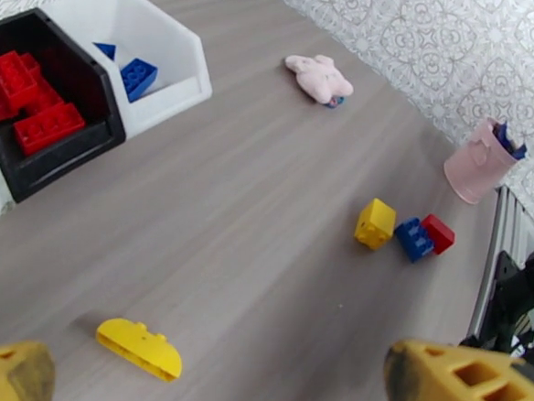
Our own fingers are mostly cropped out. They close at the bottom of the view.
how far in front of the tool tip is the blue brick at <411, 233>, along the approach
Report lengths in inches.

Roughly 10.5 in ahead of the tips.

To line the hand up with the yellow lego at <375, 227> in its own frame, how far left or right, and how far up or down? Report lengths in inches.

Shift 6.7 in right and 5.0 in down.

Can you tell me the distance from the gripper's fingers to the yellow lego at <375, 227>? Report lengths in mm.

The gap is 328 mm.

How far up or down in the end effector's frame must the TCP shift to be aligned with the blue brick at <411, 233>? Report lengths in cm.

Move 15.0 cm down.

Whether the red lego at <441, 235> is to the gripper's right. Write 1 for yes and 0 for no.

1

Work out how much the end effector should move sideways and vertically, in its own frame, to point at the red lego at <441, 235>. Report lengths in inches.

Move 11.0 in right and 6.1 in down.

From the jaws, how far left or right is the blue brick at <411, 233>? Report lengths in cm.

23.1 cm right, more or less.

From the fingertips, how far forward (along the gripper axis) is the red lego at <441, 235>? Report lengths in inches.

Estimated 10.4 in.

